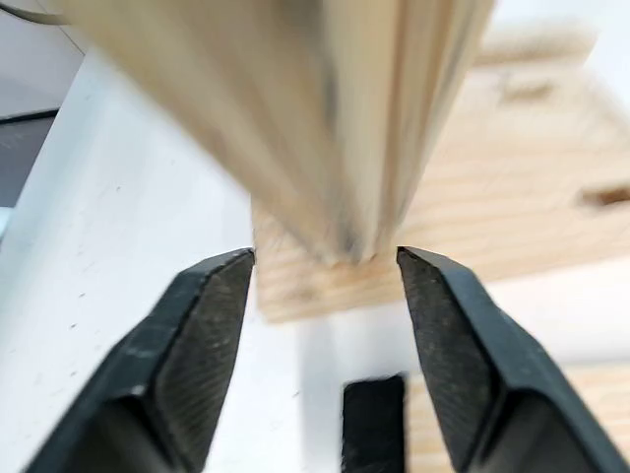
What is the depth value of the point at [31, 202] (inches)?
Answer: 9 inches
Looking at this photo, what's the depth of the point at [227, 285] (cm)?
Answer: 8 centimeters
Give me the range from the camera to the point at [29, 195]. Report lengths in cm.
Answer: 24 centimeters
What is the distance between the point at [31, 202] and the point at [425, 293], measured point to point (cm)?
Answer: 30 centimeters
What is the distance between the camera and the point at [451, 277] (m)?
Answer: 0.07 meters
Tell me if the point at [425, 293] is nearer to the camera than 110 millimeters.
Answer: yes
